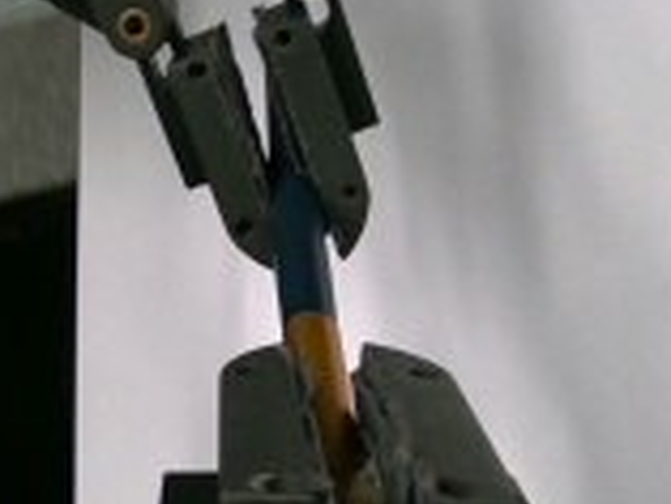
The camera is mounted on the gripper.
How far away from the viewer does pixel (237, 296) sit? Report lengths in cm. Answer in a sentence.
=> Seen from the camera, pixel (237, 296) lies at a depth of 25.3 cm.
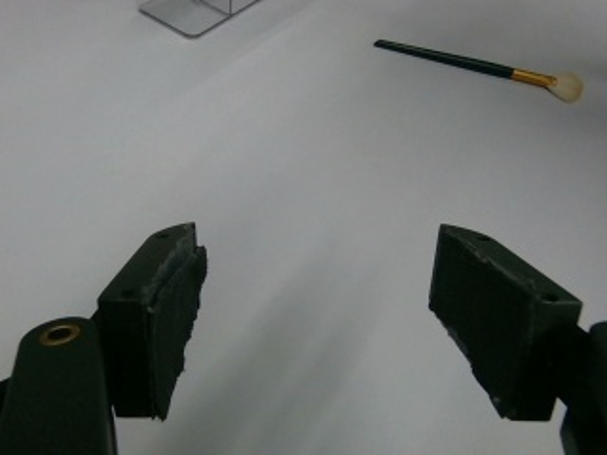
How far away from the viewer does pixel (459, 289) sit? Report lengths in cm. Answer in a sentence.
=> Seen from the camera, pixel (459, 289) lies at a depth of 9.2 cm.
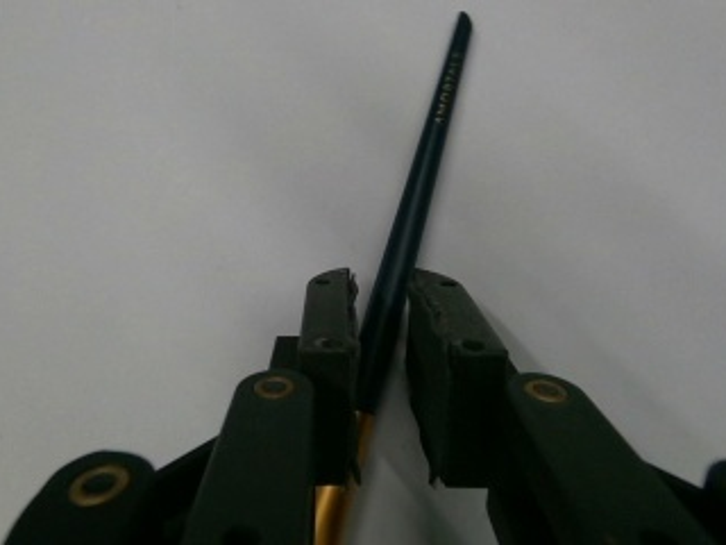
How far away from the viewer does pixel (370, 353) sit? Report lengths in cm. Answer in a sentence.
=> Seen from the camera, pixel (370, 353) lies at a depth of 9.2 cm.
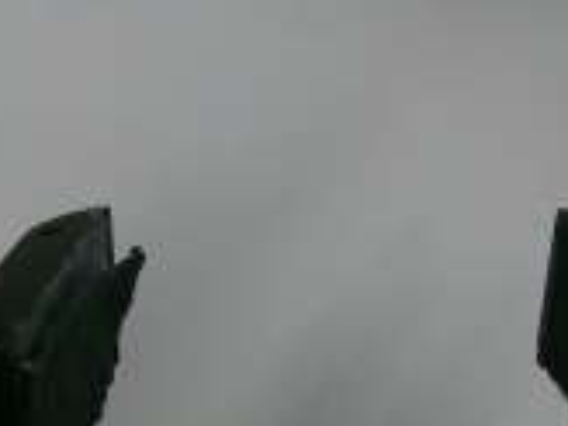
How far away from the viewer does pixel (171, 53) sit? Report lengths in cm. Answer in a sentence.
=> Seen from the camera, pixel (171, 53) lies at a depth of 24.2 cm.
